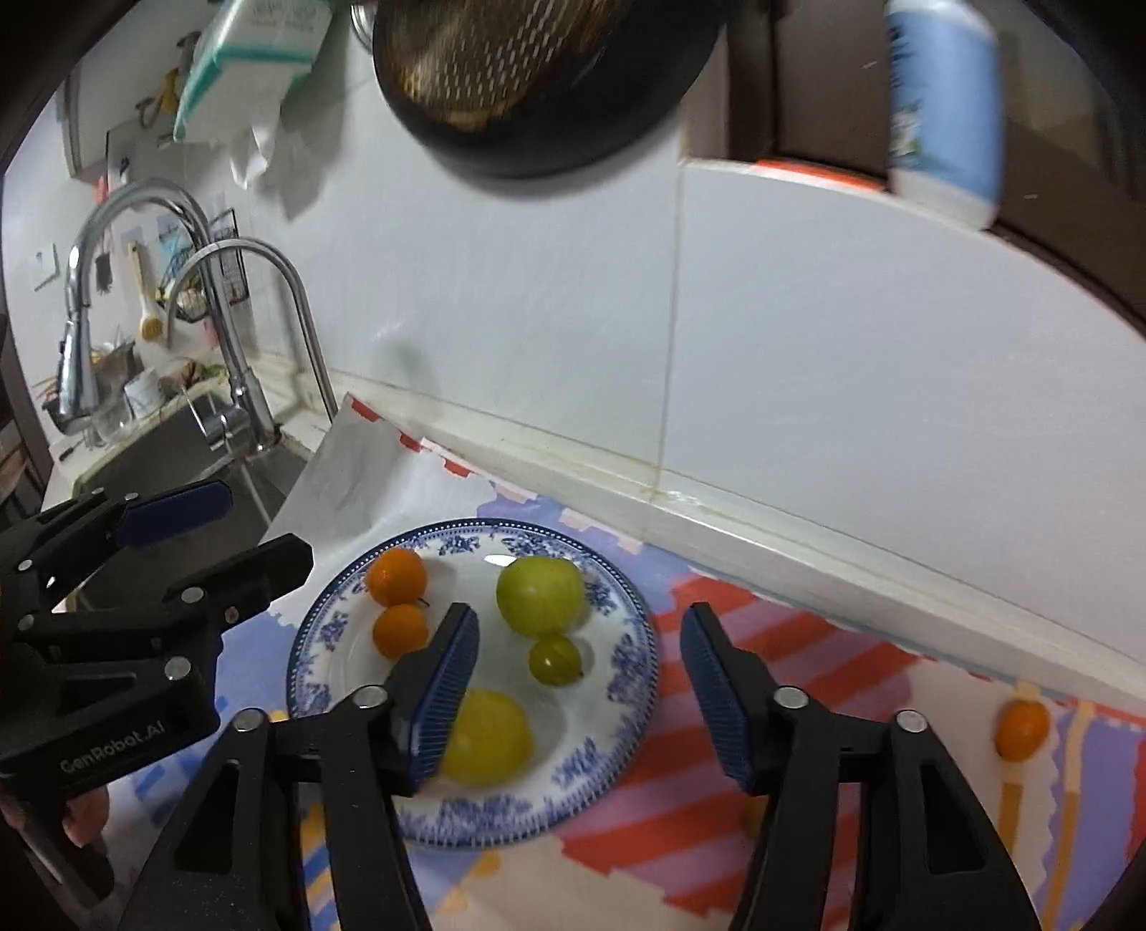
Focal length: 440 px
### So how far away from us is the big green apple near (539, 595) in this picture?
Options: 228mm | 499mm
228mm

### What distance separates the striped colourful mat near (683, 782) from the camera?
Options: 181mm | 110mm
181mm

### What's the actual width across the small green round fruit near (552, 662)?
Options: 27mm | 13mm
27mm

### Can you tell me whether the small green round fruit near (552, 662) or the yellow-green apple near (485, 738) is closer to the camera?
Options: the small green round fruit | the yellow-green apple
the yellow-green apple

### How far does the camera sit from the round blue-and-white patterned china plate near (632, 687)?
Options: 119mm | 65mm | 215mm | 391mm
215mm

